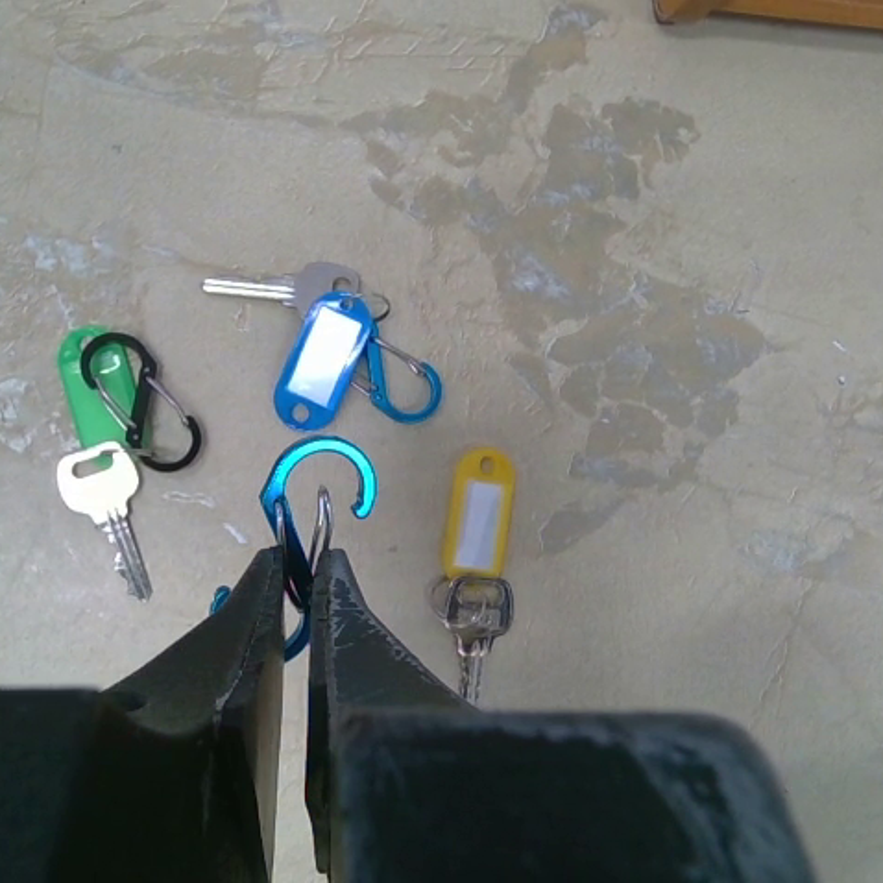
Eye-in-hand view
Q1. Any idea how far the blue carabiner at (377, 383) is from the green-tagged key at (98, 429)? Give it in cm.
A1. 9.3

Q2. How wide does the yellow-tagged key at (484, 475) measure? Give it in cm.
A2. 2.2

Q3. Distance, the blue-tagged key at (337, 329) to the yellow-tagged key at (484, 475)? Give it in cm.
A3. 7.1

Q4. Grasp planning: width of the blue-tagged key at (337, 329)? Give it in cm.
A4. 2.1

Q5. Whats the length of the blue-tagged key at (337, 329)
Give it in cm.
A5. 4.8

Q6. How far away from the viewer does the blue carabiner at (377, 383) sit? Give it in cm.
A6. 24.3

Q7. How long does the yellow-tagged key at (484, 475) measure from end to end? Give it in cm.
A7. 4.3

